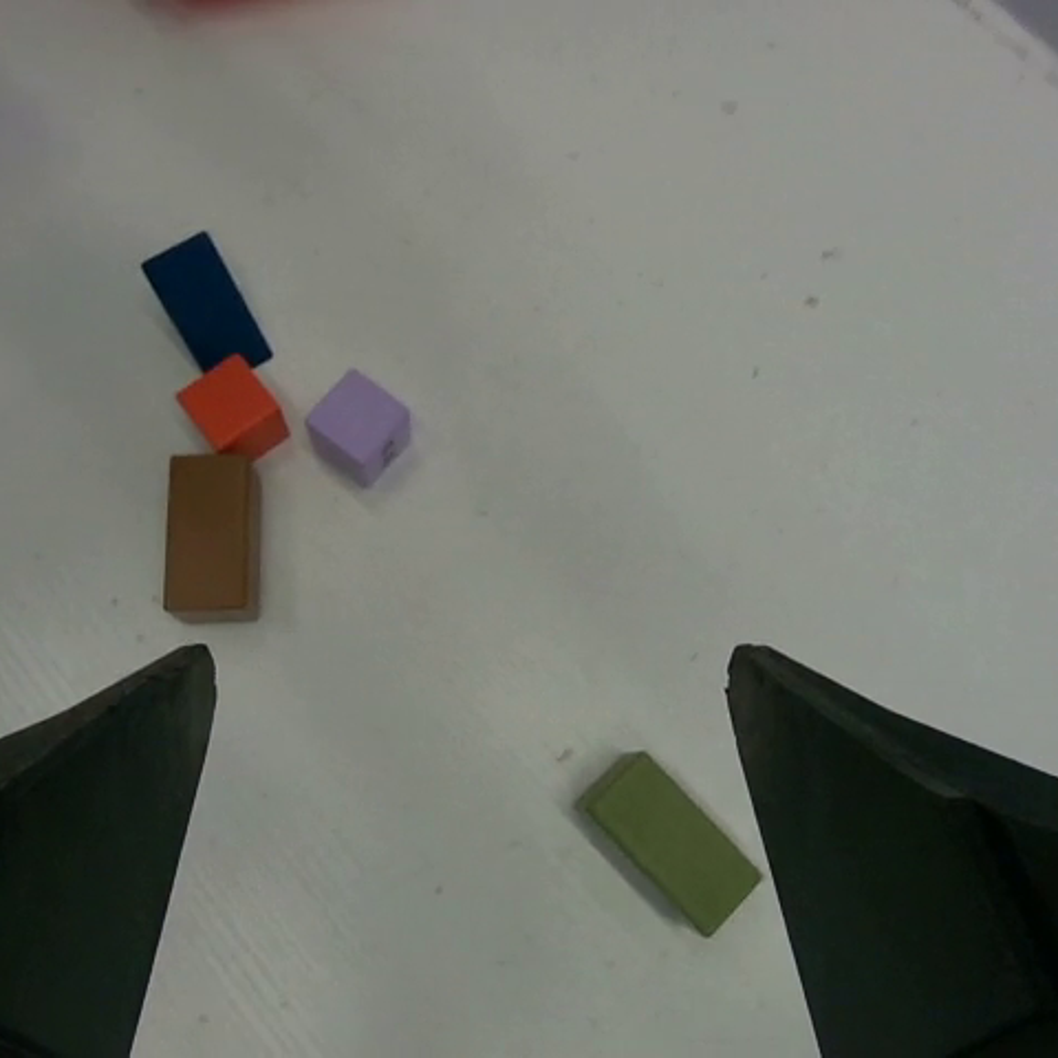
[request] Suppose the brown block at [212, 501] gets flicked horizontally so it leaves the picture as soon as possible. Does it go left or right? Return JSON.
[reply] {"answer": "left"}
[request] If a scanner read the photo column by column starting from the right, which would it reach first: the brown block at [212, 501] or the green block at [638, 805]? Return JSON.
[reply] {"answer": "the green block"}
[request] A horizontal line sweeps up the photo from the bottom edge. Which of the green block at [638, 805] or the brown block at [212, 501] does it touch first? Return JSON.
[reply] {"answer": "the green block"}
[request] If this picture were rotated 90 degrees clockwise, which of the green block at [638, 805] or the brown block at [212, 501] would be further left? Return JSON.
[reply] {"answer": "the green block"}
